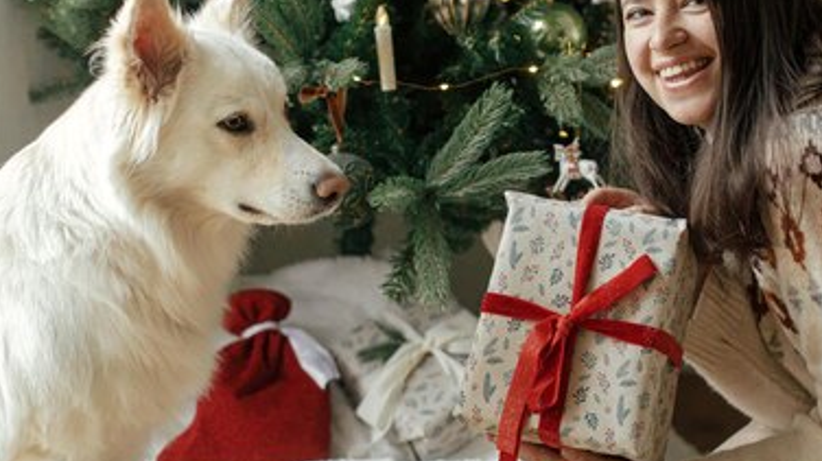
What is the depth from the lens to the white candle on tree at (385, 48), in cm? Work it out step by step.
Opposite edges: (380, 5), (389, 92)
Real size parallel to the image plane ≈ 14.5 cm
Apparent size = √((389 − 380)² + (92 − 5)²) = 87 px
Focal length ≈ 1320 px
Distance from the camera = focal length × real size ÷ apparent size = 1320 × 14.5 ÷ 87 = 220.0 cm
